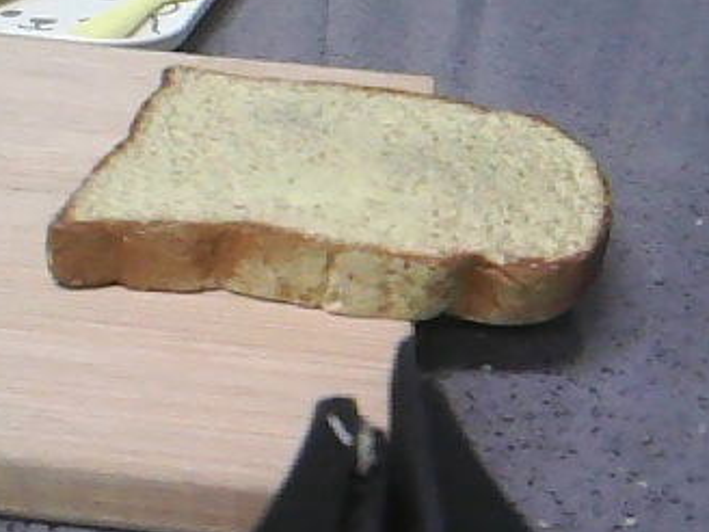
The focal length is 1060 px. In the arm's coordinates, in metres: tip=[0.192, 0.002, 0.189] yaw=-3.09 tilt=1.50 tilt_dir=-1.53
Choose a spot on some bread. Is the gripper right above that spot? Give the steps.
Bread: pixel (346, 195)
Spot straight below the gripper: below the picture
Offset right in the picture ≈ -0.007 m
Offset up in the picture ≈ 0.165 m
Picture right, in the arm's axes = (cos(yaw), sin(yaw)) = (cos(-3.09), sin(-3.09)) = (-0.999, -0.052)
Picture up, in the arm's axes = (-sin(yaw), cos(yaw)) = (0.052, -0.999)
Move = offset right * picture right + offset up * picture up = -0.007 * (-0.999, -0.052) + 0.165 * (0.052, -0.999) = (0.016, -0.164) m
Target = tip + move = (0.192, 0.002) + (0.016, -0.164) = (0.208, -0.162) m
Length of the move = sqrt(0.016^2 + (-0.164)^2) = 0.165 m
Lined up (within 0.02 m)? 0.165 >= 0.02, so no
